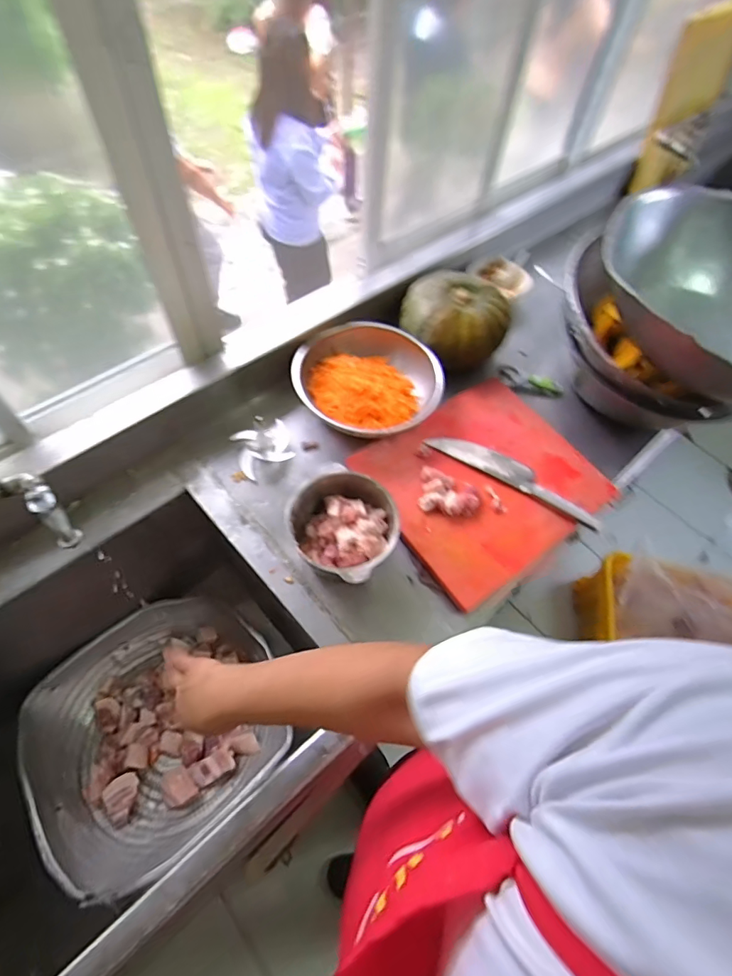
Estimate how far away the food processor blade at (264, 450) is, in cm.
86.5
